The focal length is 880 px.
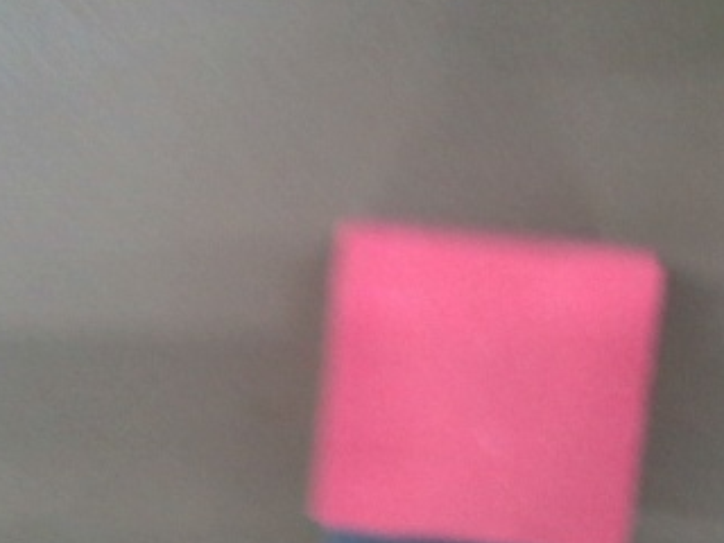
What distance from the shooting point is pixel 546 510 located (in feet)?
0.56

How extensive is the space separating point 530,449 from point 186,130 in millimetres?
120

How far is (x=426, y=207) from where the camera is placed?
0.735 ft

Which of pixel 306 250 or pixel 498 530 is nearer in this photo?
pixel 498 530

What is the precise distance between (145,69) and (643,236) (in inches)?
5.28

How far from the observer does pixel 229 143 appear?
0.23 m

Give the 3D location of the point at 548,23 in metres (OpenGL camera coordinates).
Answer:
(0.047, 0.062, -0.217)

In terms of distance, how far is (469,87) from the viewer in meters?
0.22

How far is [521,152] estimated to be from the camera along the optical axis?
221 mm

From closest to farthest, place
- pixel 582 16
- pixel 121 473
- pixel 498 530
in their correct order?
pixel 498 530
pixel 582 16
pixel 121 473

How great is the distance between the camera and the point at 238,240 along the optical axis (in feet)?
0.75

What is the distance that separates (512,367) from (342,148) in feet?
0.27

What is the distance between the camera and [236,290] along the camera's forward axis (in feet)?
0.75

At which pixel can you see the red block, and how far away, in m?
(483,383), 0.170 m

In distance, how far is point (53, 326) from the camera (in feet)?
0.77

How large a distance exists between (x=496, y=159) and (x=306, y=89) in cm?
5.1

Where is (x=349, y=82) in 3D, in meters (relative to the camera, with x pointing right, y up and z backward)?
(-0.003, 0.048, -0.223)

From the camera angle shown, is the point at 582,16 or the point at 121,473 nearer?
the point at 582,16
